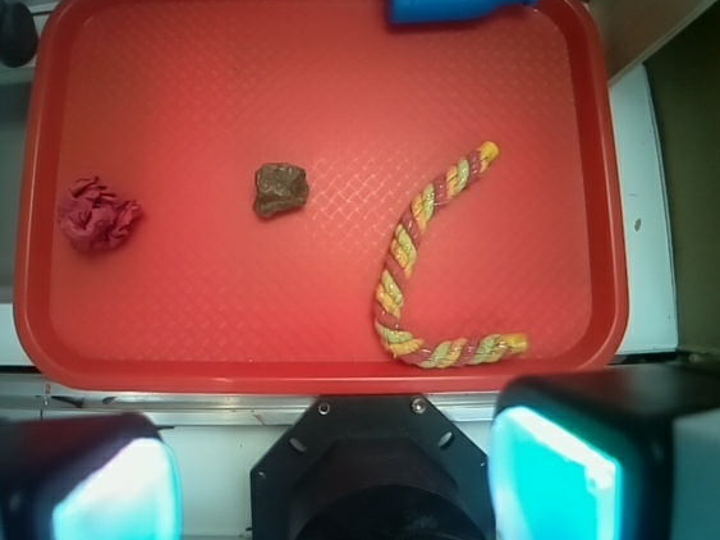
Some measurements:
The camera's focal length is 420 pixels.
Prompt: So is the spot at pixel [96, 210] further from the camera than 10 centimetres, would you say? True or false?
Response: true

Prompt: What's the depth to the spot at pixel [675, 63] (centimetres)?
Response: 29.6 centimetres

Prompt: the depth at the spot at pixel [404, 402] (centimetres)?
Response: 26.2 centimetres

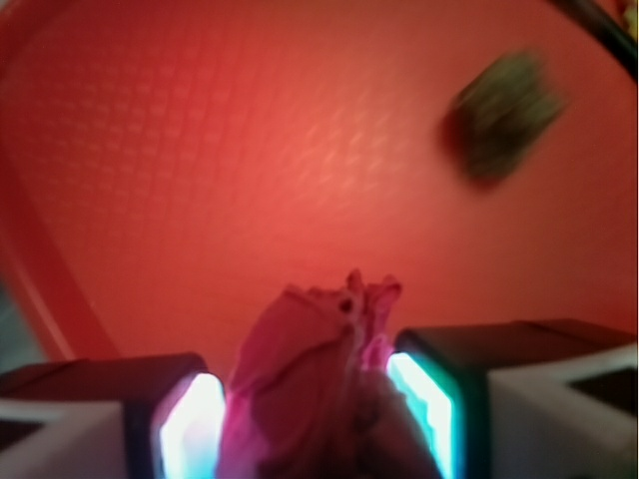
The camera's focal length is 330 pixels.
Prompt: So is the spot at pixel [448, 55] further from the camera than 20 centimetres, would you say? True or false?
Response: false

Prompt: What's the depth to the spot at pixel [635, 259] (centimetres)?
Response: 11.3 centimetres

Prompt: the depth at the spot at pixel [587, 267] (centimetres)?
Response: 11.5 centimetres

